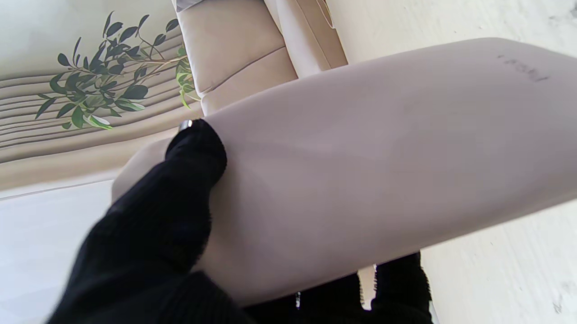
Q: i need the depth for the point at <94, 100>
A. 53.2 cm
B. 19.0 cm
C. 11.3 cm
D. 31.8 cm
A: A
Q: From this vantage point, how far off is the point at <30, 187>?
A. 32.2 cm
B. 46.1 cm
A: B
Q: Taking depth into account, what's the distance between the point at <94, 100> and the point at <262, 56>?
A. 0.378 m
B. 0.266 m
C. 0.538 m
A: A
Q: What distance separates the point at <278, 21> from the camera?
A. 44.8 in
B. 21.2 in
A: B
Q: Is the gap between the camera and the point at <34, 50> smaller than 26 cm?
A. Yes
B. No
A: B
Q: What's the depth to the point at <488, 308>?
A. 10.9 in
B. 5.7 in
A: A
